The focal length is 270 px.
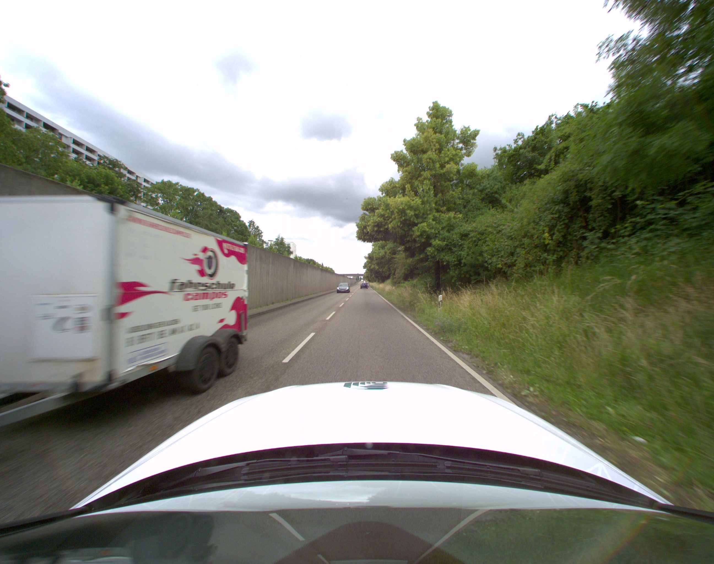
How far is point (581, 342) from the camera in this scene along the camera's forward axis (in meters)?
4.56

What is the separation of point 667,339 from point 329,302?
59.7ft

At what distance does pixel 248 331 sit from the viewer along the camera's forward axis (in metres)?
5.21

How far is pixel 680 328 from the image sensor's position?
3519mm

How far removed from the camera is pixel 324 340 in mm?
7012

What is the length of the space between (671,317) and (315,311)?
40.5 feet

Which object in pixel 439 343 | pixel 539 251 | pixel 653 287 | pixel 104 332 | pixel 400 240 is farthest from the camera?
pixel 400 240

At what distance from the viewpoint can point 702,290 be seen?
401 cm

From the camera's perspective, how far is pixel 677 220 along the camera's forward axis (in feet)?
19.0

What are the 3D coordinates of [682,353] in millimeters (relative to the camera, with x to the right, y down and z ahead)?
(3228, 725, 2688)

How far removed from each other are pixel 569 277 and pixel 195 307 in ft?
25.8

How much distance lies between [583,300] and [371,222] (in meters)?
10.4

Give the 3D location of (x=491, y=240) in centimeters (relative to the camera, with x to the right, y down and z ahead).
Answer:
(534, -161, 1098)

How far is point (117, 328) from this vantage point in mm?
3398

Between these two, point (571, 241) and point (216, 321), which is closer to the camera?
point (216, 321)

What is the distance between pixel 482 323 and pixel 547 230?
4190 mm

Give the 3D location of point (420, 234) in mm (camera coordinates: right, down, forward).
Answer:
(2868, -2232, 13129)

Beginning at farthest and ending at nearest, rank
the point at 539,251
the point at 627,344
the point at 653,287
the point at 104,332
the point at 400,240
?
the point at 400,240 > the point at 539,251 > the point at 653,287 > the point at 627,344 > the point at 104,332

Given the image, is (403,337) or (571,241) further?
(571,241)

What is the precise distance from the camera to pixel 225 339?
14.4 feet

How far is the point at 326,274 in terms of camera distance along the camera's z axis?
42.5 m

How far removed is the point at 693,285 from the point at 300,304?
693 inches

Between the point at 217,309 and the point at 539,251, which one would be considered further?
the point at 539,251
